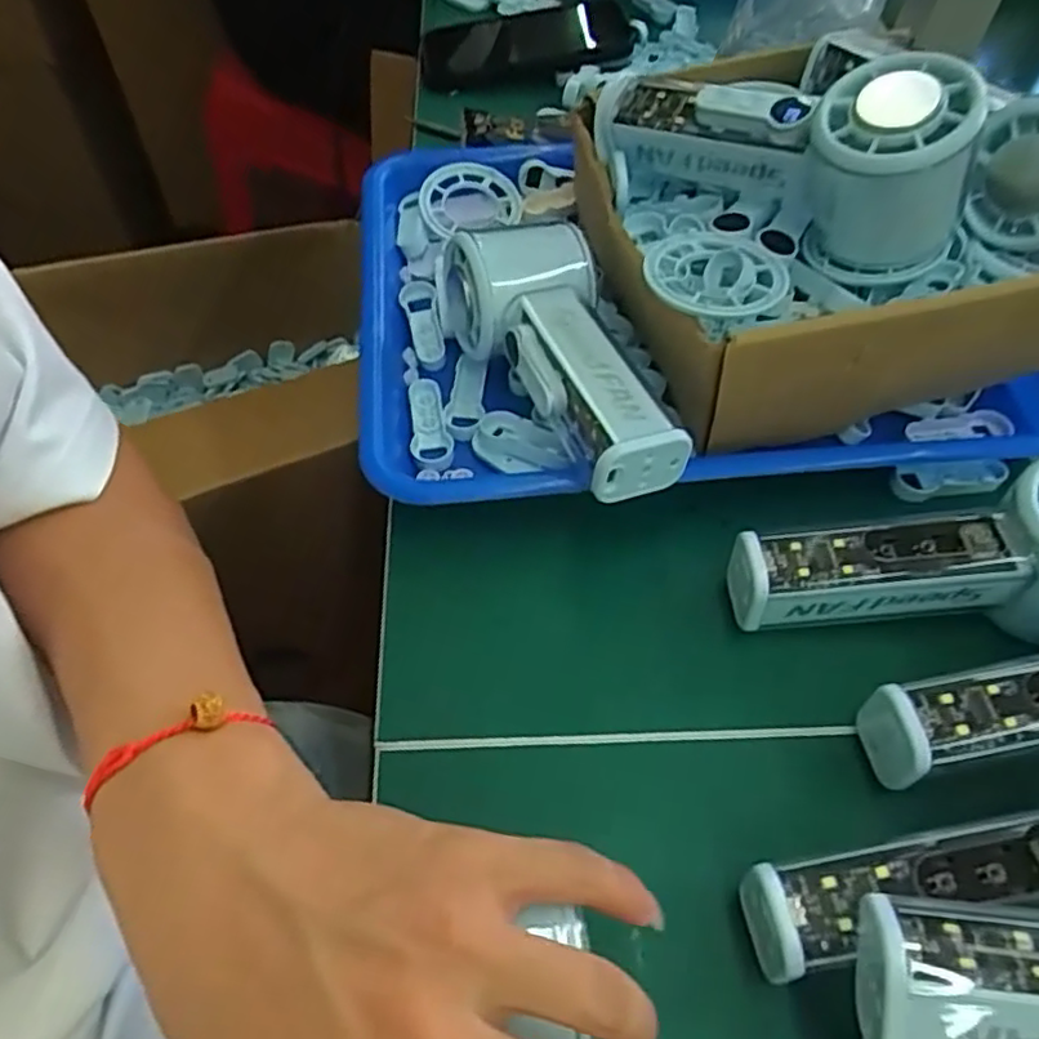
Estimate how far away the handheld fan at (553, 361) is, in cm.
34.0
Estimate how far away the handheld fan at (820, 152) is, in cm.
31.5
